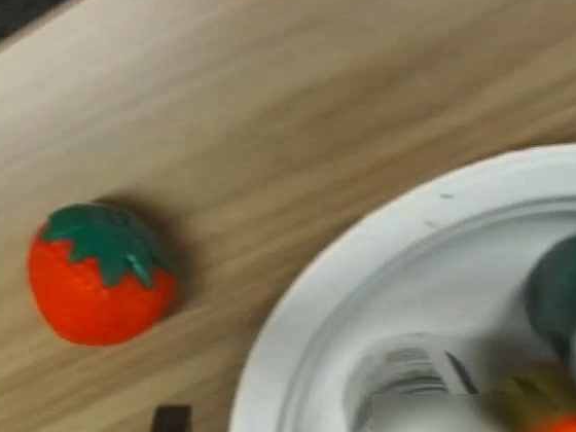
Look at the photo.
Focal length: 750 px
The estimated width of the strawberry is 4.1 cm.
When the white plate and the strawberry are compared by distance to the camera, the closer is the strawberry.
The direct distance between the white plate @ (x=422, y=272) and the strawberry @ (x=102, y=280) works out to 10.8 cm.
